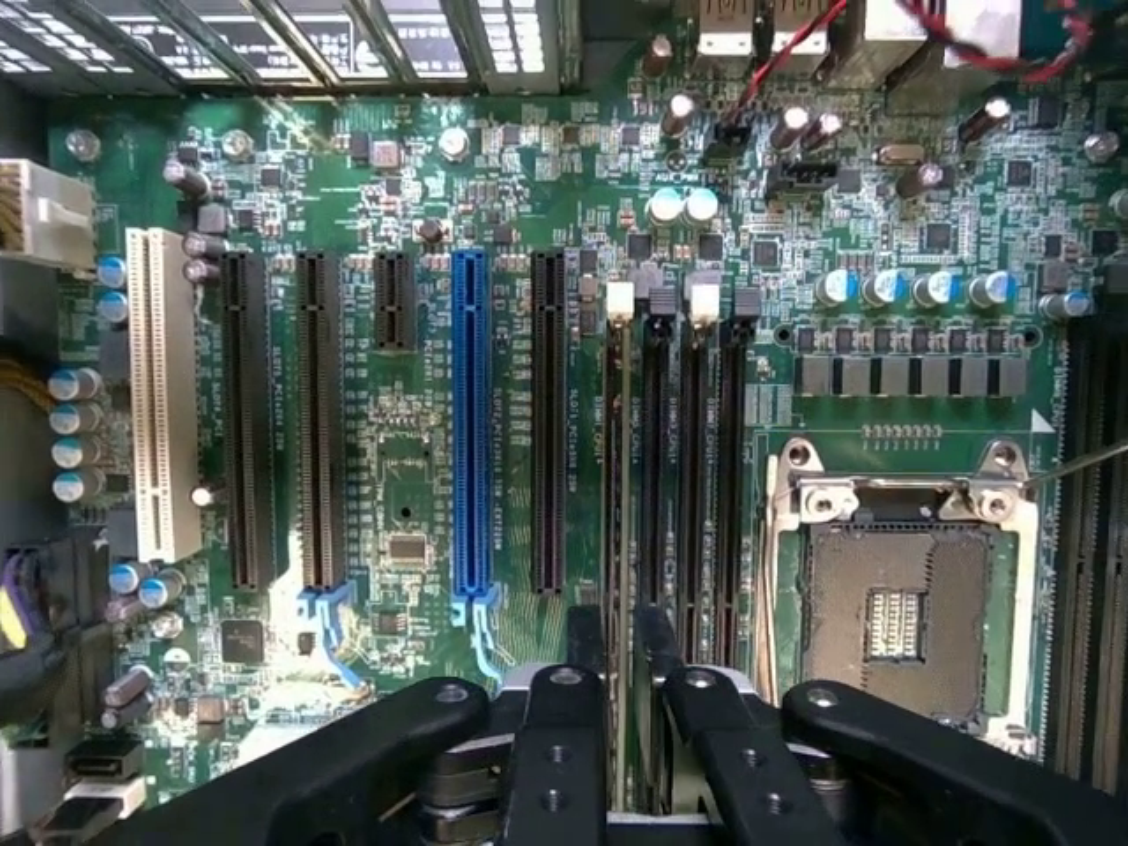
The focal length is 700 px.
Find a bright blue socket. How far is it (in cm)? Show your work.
Pixel: (471, 425)
Opposite edges: (471, 249), (471, 600)
Apparent span = 600 - 249 = 351 px
Physical span ≈ 9.1 cm
Distance = focal length × physical span / apparent span = 700 × 9.1 / 351 = 18.1 cm
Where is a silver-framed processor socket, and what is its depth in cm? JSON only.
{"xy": [899, 601], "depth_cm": 18.8}
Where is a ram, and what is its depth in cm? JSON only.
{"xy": [617, 478], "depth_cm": 18.7}
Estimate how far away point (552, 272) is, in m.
0.178
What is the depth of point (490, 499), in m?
0.189
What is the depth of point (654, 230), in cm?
18.4
